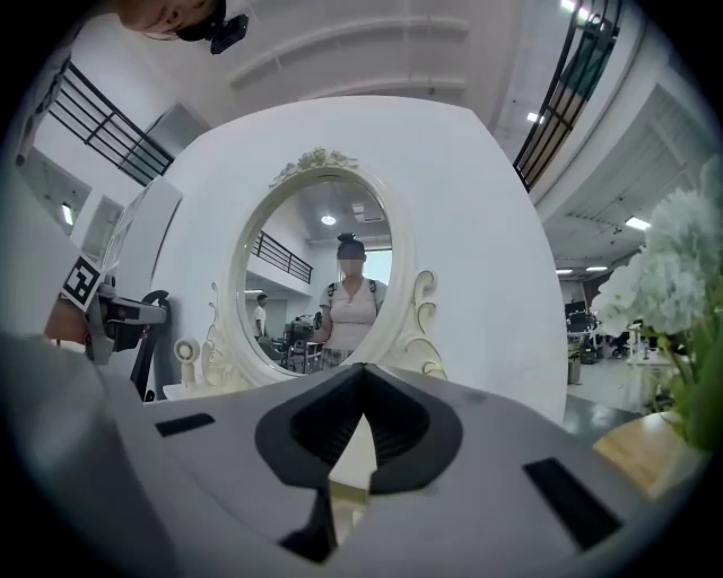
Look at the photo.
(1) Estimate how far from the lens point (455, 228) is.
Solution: 361 millimeters, roughly.
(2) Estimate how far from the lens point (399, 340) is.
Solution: 301 millimeters, roughly.
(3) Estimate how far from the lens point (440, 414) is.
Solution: 52 millimeters, roughly.
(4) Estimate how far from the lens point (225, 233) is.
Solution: 482 millimeters, roughly.
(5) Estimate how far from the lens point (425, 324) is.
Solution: 304 millimeters, roughly.
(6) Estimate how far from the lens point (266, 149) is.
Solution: 594 millimeters, roughly.
